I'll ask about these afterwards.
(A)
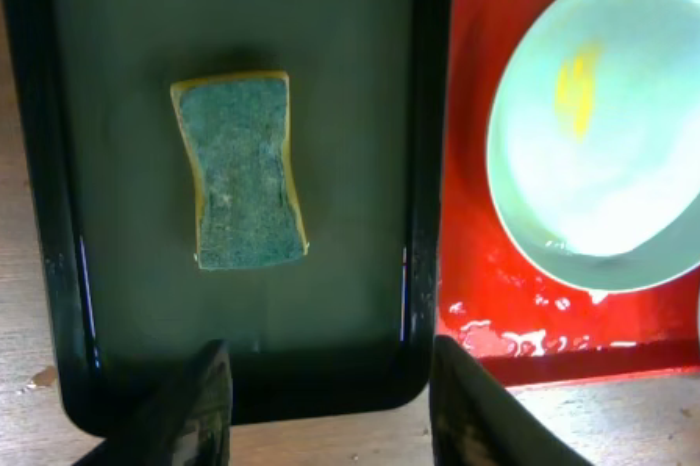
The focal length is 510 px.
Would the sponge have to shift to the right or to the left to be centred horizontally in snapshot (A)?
right
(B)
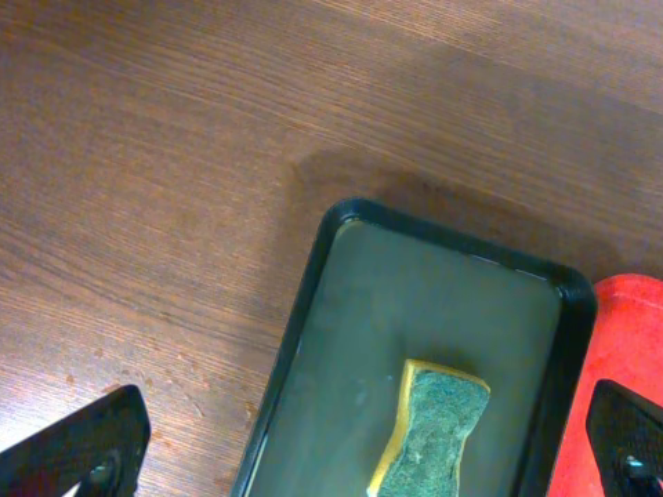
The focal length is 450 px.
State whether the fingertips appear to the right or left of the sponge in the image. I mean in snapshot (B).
left
